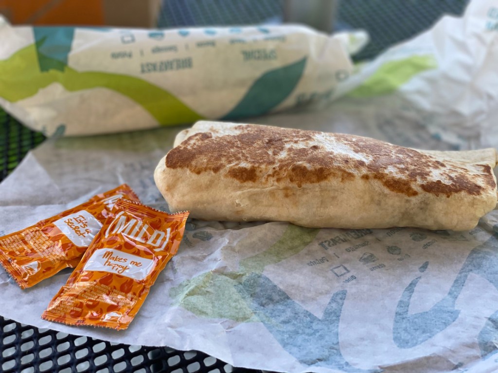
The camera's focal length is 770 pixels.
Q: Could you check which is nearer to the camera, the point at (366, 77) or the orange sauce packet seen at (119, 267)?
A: The orange sauce packet seen at (119, 267) sits closer.
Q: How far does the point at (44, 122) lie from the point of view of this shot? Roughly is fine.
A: Roughly 449 mm from the viewpoint.
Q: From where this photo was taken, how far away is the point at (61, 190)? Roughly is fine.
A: It's about 414 mm away.
